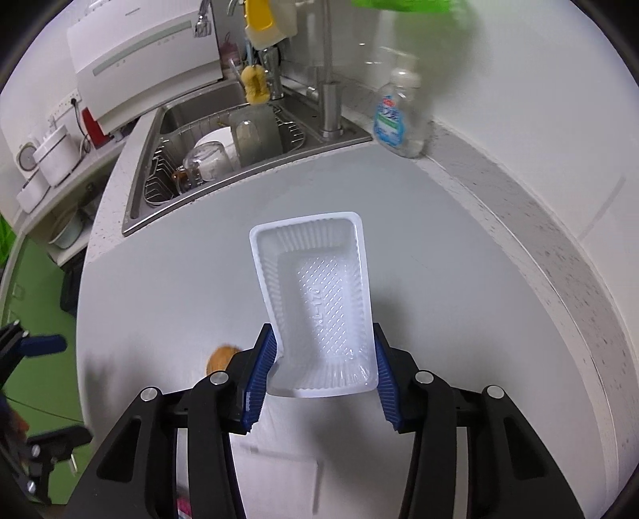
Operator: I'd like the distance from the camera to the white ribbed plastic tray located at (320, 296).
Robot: 13.1 centimeters
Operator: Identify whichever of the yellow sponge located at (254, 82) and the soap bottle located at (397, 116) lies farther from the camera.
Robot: The yellow sponge
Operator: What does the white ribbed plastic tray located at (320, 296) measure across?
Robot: 4.7 centimeters
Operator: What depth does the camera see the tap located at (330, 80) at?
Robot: 27.6 centimeters
